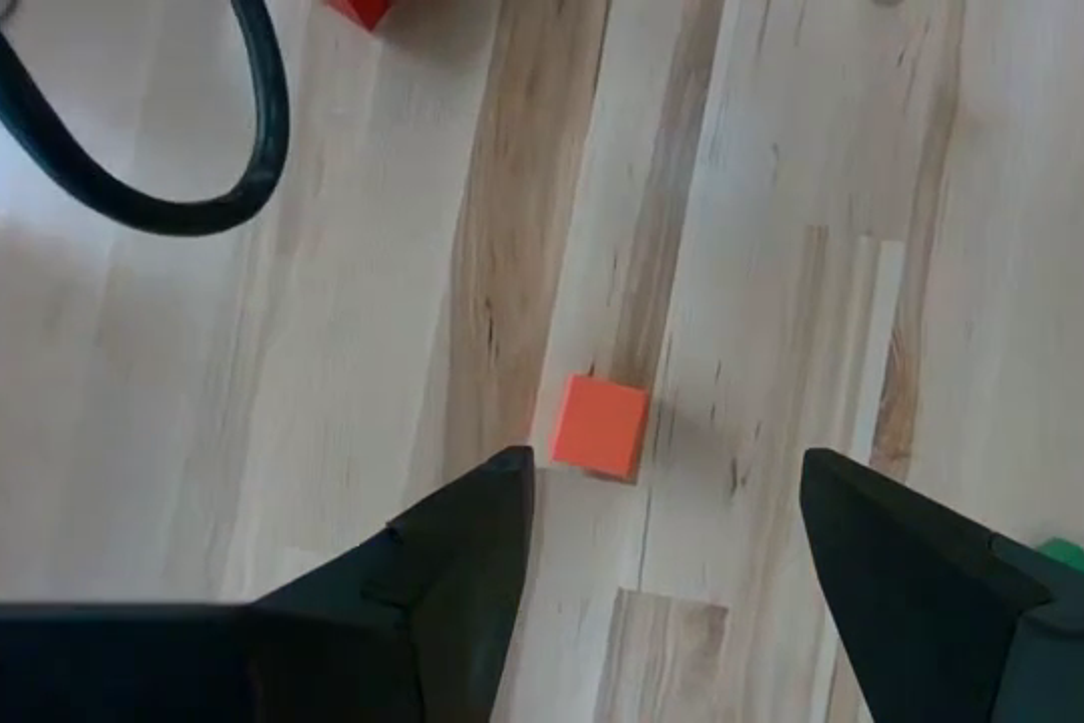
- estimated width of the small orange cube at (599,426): 0.030m
